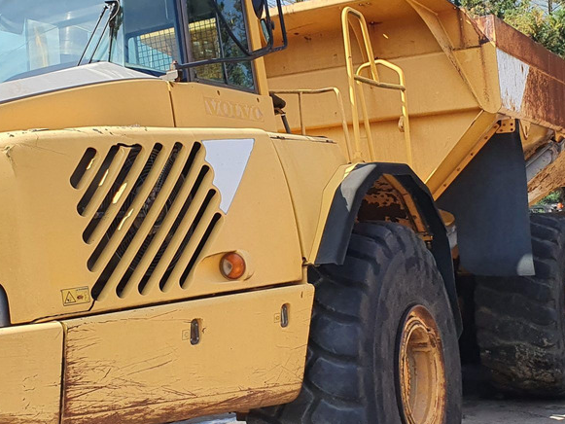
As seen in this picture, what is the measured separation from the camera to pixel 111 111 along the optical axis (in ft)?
12.3

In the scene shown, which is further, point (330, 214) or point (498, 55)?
point (498, 55)

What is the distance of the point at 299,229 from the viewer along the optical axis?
4117 mm

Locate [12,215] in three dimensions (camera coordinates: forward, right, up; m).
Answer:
(3.07, -0.88, -0.01)

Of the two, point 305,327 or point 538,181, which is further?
point 538,181

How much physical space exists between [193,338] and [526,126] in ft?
15.2

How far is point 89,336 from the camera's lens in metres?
3.20

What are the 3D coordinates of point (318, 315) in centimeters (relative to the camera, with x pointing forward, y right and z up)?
(420, 15, -45)

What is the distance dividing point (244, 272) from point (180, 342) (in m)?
0.44

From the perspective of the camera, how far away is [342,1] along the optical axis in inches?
253

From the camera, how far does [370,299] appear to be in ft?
14.0

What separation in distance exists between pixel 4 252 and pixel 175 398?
0.85 meters

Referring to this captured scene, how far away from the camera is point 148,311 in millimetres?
3393

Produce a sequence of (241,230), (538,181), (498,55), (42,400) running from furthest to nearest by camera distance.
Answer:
(538,181) > (498,55) > (241,230) > (42,400)

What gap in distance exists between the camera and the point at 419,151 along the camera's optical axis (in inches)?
268

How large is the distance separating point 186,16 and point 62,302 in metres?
1.69

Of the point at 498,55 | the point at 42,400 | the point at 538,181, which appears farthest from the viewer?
the point at 538,181

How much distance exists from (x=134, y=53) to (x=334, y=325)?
58.7 inches

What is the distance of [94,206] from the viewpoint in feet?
10.8

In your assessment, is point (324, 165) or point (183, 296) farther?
point (324, 165)

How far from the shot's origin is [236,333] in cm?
370

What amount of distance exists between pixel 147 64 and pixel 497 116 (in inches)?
128

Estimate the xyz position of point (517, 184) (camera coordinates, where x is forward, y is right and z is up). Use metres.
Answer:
(7.32, 1.76, 0.21)
